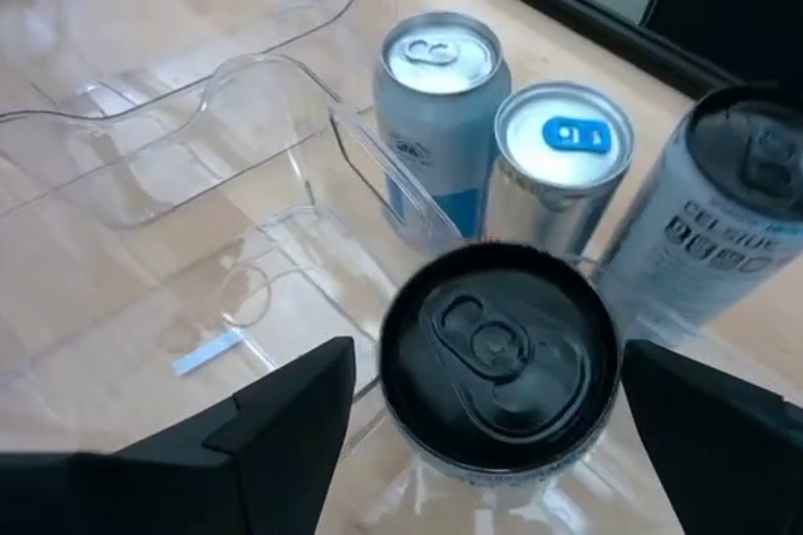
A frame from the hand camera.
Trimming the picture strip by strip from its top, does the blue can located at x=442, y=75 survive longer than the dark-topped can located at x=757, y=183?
no
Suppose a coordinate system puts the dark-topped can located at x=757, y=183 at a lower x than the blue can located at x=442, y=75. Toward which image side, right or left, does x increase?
left
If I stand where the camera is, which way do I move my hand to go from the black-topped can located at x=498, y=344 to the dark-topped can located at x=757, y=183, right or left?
right
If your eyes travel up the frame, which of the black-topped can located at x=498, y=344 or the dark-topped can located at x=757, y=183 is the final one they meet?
the dark-topped can
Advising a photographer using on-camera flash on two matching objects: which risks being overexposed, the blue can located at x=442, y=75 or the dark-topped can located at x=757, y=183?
the dark-topped can
